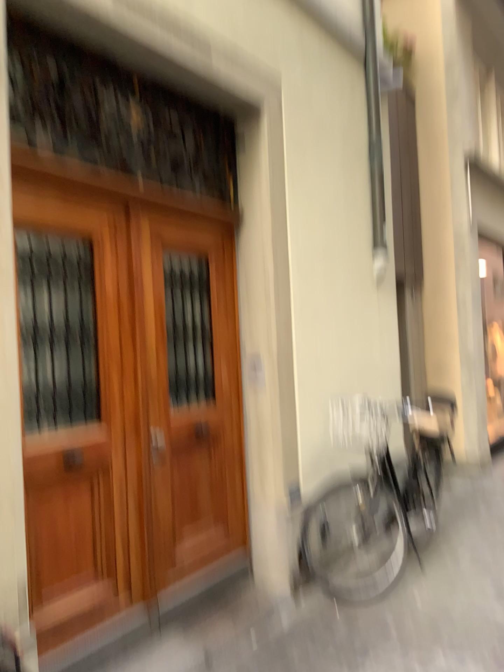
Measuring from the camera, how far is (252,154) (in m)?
3.29

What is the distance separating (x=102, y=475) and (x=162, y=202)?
4.52 feet

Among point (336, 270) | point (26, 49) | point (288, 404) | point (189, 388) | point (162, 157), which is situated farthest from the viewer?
point (336, 270)

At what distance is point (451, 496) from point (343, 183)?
2.91m

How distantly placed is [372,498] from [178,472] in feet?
4.86

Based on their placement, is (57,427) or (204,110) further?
(204,110)

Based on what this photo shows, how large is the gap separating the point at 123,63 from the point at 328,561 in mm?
2963

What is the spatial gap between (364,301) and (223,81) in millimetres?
2007

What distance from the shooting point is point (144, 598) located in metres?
2.73

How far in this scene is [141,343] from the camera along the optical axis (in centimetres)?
276

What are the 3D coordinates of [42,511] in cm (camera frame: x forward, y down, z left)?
(234, 74, 88)

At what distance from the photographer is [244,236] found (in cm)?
330

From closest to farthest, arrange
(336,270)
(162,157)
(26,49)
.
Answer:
(26,49)
(162,157)
(336,270)

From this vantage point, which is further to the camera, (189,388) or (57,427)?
(189,388)

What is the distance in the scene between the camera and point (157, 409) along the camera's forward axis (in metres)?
2.81

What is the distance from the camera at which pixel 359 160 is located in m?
4.33

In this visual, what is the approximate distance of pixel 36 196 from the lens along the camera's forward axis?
2.31 m

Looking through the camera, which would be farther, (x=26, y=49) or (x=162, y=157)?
(x=162, y=157)

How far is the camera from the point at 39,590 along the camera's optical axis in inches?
90.3

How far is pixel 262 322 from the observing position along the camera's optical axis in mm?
3311

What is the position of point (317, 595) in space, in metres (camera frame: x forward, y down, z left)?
(3.13, 1.46, -0.36)

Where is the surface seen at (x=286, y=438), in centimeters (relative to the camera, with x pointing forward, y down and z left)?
(337, 63, -20)

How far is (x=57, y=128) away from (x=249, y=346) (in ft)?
5.08
